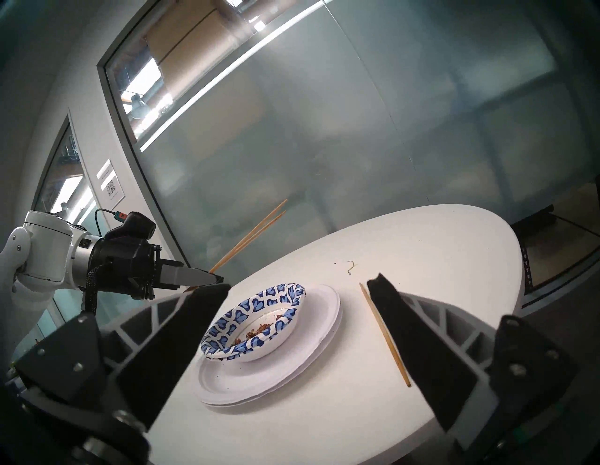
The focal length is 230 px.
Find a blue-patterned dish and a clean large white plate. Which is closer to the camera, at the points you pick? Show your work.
Blue-patterned dish: pixel (282, 299), depth ≈ 41.7 cm
Clean large white plate: pixel (223, 383), depth ≈ 29.3 cm
Compare the depths: 29.3 < 41.7
Answer: clean large white plate
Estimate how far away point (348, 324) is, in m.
0.31
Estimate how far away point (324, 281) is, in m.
0.51
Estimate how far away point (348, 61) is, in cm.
86.2
